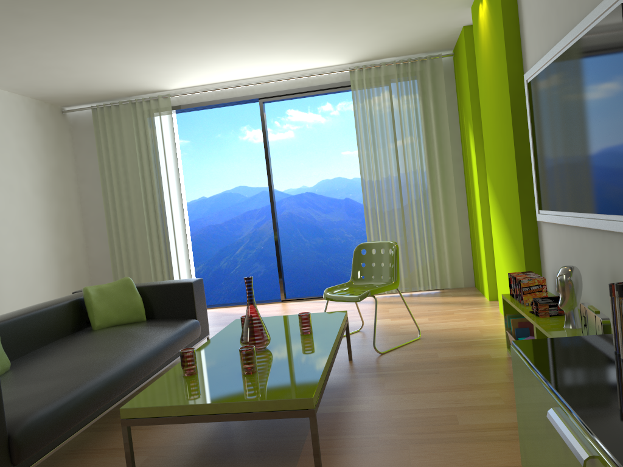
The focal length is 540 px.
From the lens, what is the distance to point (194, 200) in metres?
12.2

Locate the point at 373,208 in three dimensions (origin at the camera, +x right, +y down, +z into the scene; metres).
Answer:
(0.70, -0.28, 6.09)

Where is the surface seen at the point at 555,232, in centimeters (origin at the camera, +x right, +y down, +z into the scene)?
(145, -1, 321)

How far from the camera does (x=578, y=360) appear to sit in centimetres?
148

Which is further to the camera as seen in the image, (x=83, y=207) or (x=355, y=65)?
(x=83, y=207)

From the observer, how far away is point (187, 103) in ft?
21.2

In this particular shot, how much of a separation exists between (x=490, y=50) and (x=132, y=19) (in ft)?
8.81

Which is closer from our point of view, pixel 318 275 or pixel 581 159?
pixel 581 159

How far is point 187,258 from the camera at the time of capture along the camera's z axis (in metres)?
6.43

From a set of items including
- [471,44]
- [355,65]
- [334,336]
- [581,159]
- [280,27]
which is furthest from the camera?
[355,65]

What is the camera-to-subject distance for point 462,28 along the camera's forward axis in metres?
5.15

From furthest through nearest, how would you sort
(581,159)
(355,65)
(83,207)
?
(83,207)
(355,65)
(581,159)

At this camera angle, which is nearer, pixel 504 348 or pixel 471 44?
pixel 504 348

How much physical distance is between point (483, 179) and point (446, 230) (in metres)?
0.95

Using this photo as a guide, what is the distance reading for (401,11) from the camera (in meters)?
4.51

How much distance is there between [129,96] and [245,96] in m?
1.39

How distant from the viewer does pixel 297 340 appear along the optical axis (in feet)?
9.95

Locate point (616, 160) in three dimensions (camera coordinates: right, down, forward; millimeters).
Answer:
(1232, -296, 2178)

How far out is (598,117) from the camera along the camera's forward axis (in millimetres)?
2310

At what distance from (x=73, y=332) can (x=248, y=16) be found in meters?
2.73

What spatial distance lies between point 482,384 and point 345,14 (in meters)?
3.09

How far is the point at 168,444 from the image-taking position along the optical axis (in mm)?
2649

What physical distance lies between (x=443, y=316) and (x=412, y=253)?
53.6 inches
